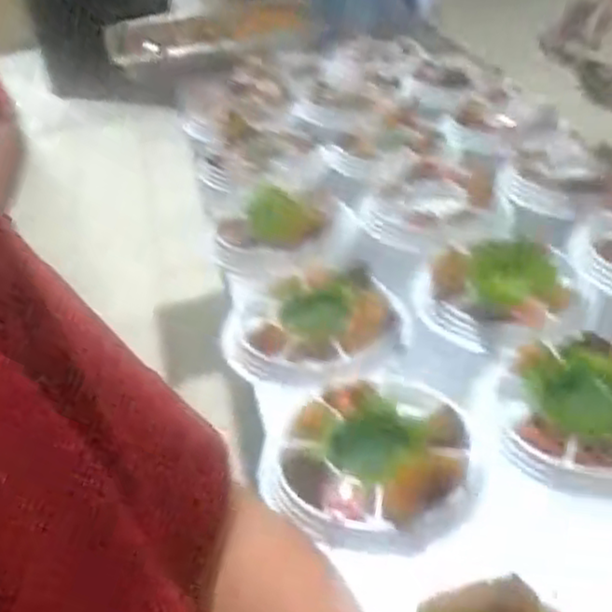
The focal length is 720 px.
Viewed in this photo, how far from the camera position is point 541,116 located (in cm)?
129.3

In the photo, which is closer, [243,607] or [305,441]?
[243,607]

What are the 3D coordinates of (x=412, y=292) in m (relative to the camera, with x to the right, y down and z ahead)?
(0.142, -0.018, 0.952)

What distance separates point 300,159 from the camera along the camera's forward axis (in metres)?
1.34

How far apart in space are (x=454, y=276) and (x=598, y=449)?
1.119ft

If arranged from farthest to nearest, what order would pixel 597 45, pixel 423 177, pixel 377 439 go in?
pixel 423 177 → pixel 597 45 → pixel 377 439

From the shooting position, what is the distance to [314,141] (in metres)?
1.34

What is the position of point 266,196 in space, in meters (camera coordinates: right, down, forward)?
(-0.066, -0.185, 1.223)

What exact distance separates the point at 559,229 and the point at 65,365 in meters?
0.97

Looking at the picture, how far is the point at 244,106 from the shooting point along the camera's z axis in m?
1.46

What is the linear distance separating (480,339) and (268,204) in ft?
1.61

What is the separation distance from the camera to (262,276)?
1.05 meters

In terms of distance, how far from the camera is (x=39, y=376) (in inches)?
12.24

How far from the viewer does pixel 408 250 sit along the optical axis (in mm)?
1015

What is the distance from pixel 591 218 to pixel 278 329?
0.54 metres

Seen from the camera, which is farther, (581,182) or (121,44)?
(121,44)

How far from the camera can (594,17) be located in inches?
37.93

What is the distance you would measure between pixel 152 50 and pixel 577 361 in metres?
1.59

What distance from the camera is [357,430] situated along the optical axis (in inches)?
28.78

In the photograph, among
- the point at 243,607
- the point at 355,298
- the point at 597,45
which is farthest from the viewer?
the point at 597,45

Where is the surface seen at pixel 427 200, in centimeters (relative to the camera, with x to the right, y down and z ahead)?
(19.8, -17.2, 116.4)

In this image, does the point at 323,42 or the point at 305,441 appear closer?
the point at 305,441

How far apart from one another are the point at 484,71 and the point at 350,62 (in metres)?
0.36
